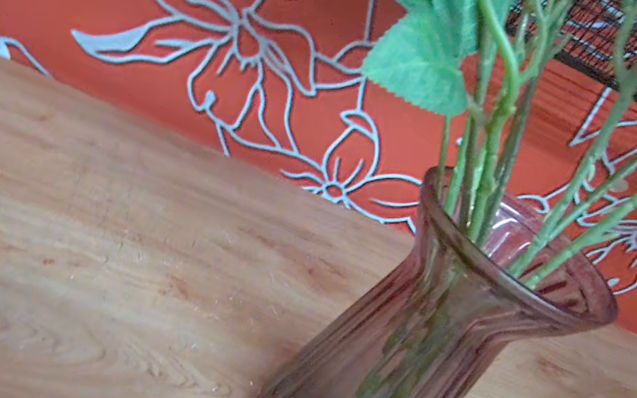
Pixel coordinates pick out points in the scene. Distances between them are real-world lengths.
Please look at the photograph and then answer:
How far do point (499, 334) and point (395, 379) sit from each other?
5.7cm

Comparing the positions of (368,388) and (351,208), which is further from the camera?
(351,208)

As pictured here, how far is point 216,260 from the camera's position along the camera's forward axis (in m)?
0.448

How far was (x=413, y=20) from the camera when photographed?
6.57 inches

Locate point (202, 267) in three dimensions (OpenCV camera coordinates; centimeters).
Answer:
(-11.3, 6.1, 43.0)

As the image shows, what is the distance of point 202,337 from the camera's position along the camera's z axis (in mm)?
370

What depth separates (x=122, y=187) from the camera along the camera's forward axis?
452mm

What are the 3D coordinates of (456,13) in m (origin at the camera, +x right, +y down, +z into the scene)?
(0.047, -0.062, 0.182)

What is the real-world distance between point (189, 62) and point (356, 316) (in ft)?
1.352

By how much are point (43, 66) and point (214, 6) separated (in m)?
0.240

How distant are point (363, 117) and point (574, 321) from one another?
1.470 feet

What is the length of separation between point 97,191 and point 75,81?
0.221 meters

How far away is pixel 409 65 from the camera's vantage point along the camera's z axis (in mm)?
166

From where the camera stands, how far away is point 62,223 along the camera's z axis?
37.6 centimetres

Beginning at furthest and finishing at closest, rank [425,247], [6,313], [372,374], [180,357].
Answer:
[180,357], [6,313], [372,374], [425,247]

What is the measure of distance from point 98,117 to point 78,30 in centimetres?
11.2

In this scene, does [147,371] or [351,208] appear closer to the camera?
[147,371]

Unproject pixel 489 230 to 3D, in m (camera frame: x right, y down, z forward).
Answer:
(0.086, 0.016, 0.267)

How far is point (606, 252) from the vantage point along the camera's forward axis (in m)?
0.771

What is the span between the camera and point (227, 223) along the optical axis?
0.501 metres

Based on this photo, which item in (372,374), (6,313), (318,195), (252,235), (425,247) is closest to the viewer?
(425,247)

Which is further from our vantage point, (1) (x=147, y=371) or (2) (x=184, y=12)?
(2) (x=184, y=12)

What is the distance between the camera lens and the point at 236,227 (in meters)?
0.502
